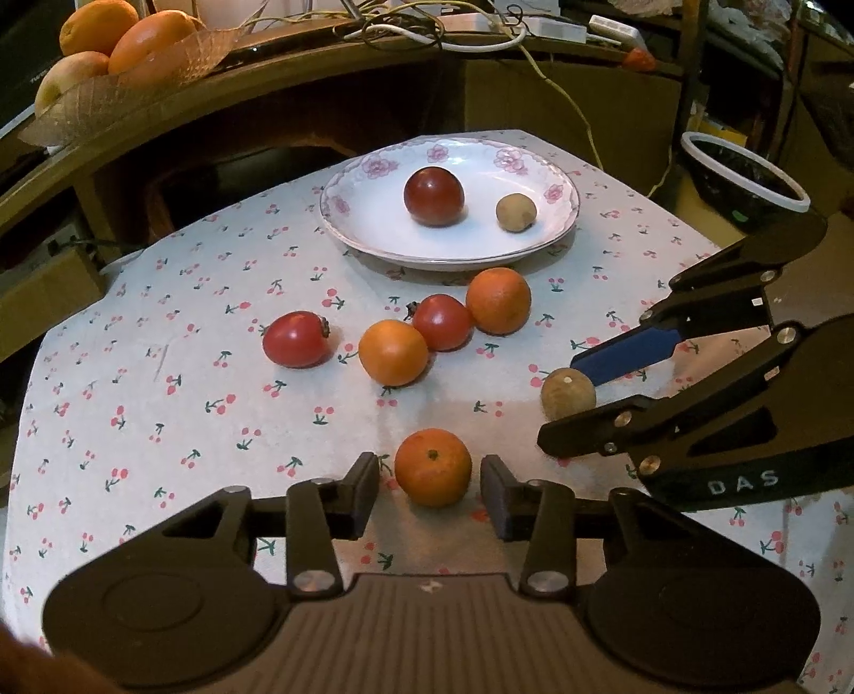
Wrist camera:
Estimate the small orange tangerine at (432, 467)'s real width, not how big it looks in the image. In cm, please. 3.0 centimeters wide.
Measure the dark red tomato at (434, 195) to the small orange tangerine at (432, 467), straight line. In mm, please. The distance is about 180 millimeters.
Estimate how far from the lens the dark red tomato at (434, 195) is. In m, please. Estimated at 0.243 meters.
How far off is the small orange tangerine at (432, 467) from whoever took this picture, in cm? 14.5 centimeters.
